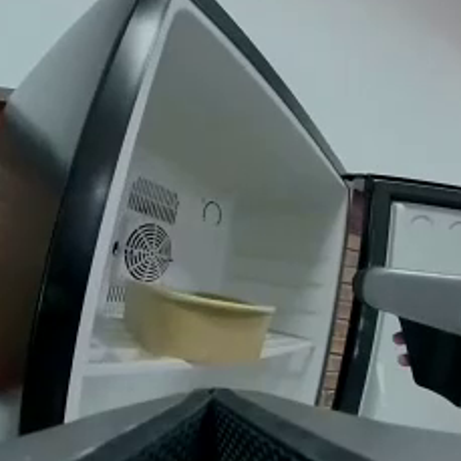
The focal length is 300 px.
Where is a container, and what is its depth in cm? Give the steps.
Position in the image: (198, 317)
Edge pixels: (189, 363), (202, 293)
Span in the image = √((202 − 189)² + (363 − 293)²) = 71 px
Real span ≈ 5.1 cm
Depth = focal length × real span / span in the image = 300 × 5.1 / 71 = 21.5 cm
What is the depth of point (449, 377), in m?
0.151
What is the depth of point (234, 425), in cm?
9.2
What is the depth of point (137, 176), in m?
0.404
